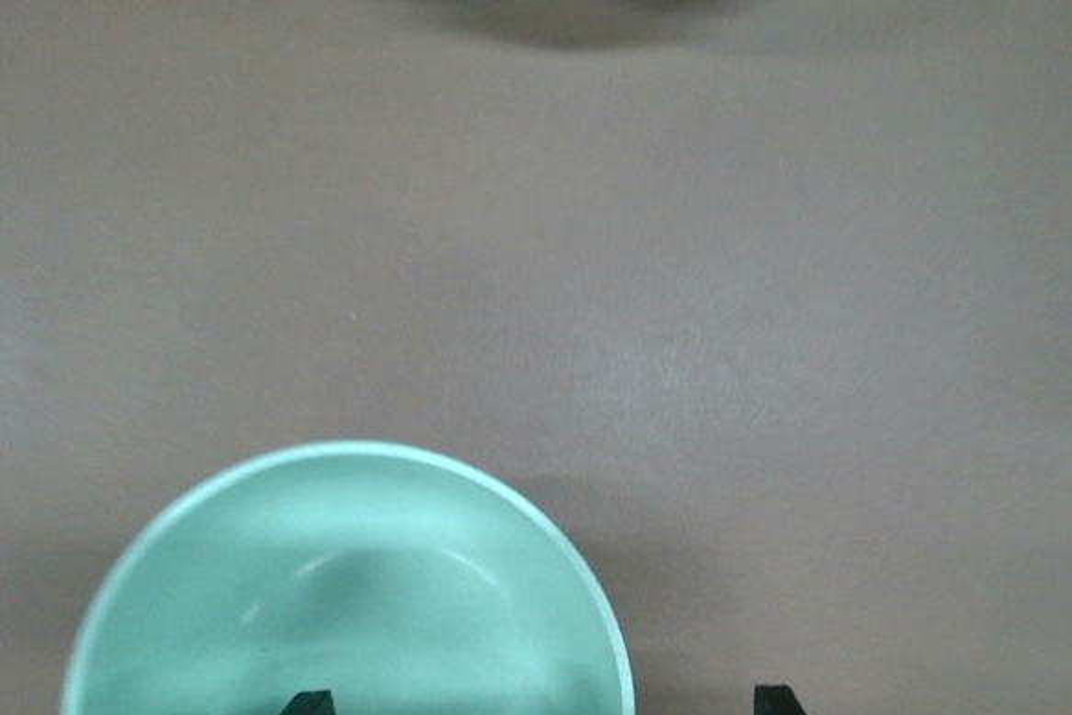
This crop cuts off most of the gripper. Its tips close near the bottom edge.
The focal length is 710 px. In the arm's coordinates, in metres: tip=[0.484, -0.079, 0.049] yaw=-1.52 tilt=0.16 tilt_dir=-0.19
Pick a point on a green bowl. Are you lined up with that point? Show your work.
Green bowl: pixel (387, 578)
Where the gripper would land: (547, 673)
Offset right in the image ≈ -0.044 m
Offset up in the image ≈ 0.025 m
Image right, in the arm's axes = (cos(yaw), sin(yaw)) = (cos(-1.52), sin(-1.52)) = (0.051, -0.999)
Image up, in the arm's axes = (-sin(yaw), cos(yaw)) = (0.999, 0.051)
Move = offset right · image right + offset up · image up = -0.044 · (0.051, -0.999) + 0.025 · (0.999, 0.051) = (0.023, 0.045) m
Goal = tip + move = (0.484, -0.079) + (0.023, 0.045) = (0.507, -0.034) m
Length of the move = √(0.023² + 0.045²) = 0.051 m
Lined up (within 0.02 m)? 0.051 ≥ 0.02, so no
